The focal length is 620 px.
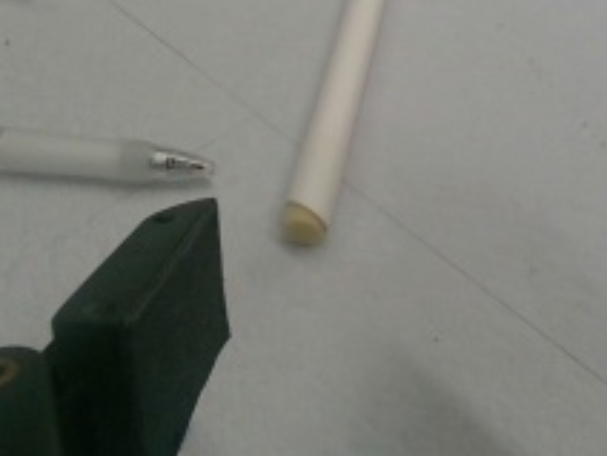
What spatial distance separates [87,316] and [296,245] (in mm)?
97

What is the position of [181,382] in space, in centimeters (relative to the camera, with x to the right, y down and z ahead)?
(-1.6, 2.0, 8.4)

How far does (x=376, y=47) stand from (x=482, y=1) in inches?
2.08

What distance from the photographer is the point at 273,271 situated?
159mm

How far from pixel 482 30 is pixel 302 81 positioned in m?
0.073

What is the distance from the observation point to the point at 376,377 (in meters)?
0.144

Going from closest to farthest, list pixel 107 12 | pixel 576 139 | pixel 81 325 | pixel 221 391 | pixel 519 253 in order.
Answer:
pixel 81 325, pixel 221 391, pixel 519 253, pixel 576 139, pixel 107 12

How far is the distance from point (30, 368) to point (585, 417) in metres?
0.120

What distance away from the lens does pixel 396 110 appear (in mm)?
194

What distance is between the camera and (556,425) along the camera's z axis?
13.7cm

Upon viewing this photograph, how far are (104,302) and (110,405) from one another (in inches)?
0.44

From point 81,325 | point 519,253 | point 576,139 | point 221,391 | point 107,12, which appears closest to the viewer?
point 81,325

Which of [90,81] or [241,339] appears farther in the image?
[90,81]

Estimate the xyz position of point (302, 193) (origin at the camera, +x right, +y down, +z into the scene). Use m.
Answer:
(0.000, -0.009, 0.159)

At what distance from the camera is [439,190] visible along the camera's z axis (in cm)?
17.6

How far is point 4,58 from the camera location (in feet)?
0.667

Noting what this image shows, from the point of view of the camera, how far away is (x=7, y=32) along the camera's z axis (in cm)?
21.1

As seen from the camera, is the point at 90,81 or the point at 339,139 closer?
the point at 339,139

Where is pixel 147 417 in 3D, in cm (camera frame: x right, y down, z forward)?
(-1.7, 2.1, 7.3)

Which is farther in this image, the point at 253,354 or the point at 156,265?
the point at 253,354

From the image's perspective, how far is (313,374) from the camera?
0.472 ft

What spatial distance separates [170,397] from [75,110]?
0.134 m

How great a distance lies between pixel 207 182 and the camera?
176 millimetres
